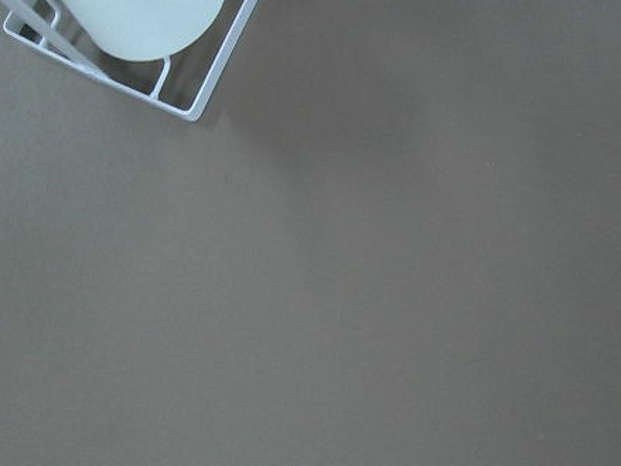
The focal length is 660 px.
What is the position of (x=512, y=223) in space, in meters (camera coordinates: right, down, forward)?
(0.121, -0.006, 0.387)

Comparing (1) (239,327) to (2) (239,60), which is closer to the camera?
(1) (239,327)

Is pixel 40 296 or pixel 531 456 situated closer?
pixel 531 456

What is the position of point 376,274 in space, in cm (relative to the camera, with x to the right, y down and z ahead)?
(4.0, 2.5, 39.3)

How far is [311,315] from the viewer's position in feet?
1.293

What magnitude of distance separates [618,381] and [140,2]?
12.49 inches

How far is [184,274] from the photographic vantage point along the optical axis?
411 millimetres

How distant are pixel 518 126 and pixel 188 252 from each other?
0.218 meters

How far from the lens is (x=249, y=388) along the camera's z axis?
39.2cm

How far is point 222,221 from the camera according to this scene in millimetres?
414

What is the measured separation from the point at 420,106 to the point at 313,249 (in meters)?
0.113

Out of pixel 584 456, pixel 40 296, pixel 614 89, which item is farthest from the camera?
pixel 40 296

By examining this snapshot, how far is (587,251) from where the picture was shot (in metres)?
0.377

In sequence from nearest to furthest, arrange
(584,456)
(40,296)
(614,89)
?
(584,456) < (614,89) < (40,296)

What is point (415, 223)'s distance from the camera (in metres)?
0.396

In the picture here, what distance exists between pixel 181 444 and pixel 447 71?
0.277 meters

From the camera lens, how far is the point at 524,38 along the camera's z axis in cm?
40.8

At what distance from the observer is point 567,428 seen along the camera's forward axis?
360mm

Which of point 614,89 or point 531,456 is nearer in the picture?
point 531,456

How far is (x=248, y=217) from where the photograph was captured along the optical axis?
1.351 feet

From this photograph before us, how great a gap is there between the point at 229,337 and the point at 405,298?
10.7cm

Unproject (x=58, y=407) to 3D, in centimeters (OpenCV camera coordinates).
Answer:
(-14.9, 10.4, 40.7)

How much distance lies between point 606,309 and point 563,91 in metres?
0.136
